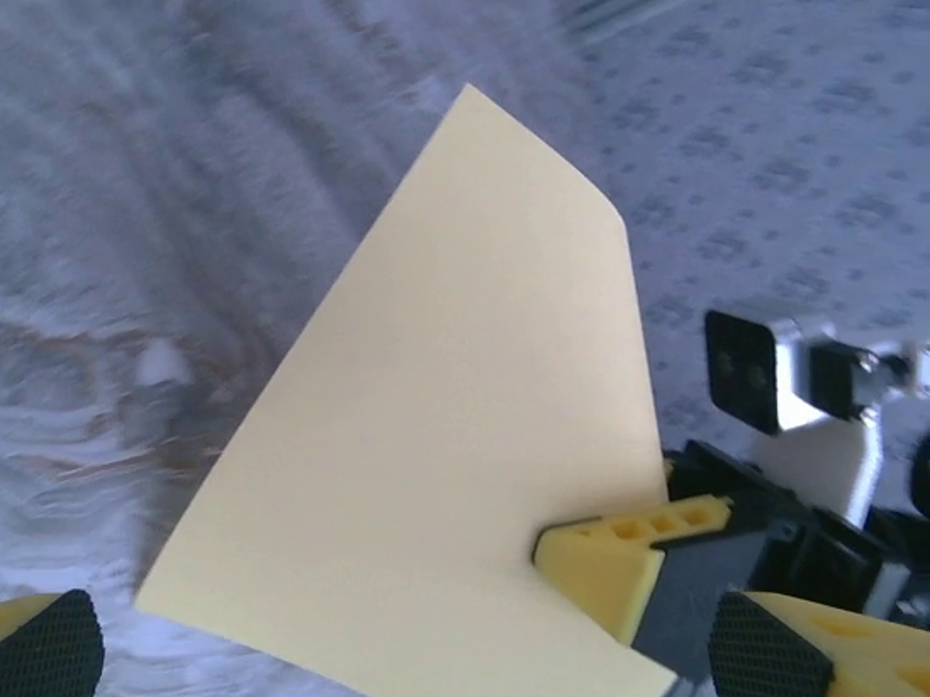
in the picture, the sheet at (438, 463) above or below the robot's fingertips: Above.
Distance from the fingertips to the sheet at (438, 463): 120 mm.
